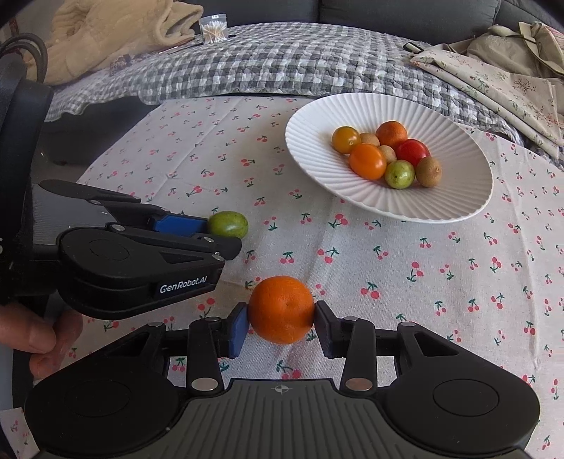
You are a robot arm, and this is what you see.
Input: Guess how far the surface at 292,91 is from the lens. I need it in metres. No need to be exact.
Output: 0.36 metres
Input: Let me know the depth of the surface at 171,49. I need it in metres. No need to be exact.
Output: 0.65 metres
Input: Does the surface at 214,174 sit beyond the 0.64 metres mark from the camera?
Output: nope
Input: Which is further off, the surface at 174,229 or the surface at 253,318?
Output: the surface at 174,229
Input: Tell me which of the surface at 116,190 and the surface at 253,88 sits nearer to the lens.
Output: the surface at 116,190
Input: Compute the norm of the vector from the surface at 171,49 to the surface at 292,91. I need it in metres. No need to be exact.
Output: 0.64 metres
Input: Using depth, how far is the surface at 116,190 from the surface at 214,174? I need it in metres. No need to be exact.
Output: 0.14 metres
